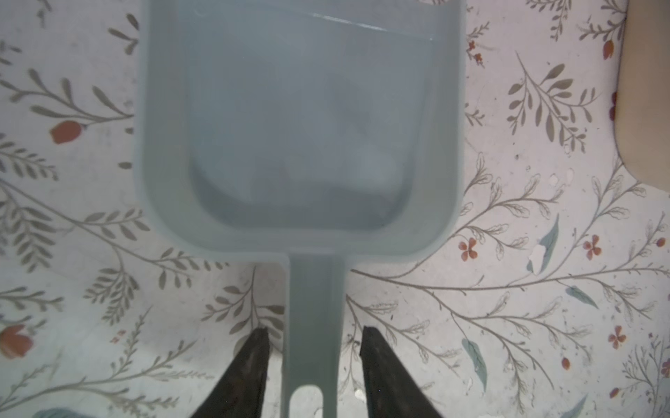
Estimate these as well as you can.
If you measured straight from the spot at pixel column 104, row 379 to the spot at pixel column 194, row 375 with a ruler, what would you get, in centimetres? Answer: The 3D distance between the spot at pixel column 104, row 379 and the spot at pixel column 194, row 375 comes to 3.6 centimetres.
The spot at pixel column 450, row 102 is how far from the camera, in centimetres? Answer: In camera coordinates, the spot at pixel column 450, row 102 has a depth of 12.0 centimetres.
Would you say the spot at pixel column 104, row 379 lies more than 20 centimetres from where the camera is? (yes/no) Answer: No
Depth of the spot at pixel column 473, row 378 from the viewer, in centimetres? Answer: Measured from the camera, the spot at pixel column 473, row 378 is 13.3 centimetres away.
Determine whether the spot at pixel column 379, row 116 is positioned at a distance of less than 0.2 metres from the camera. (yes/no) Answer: Yes
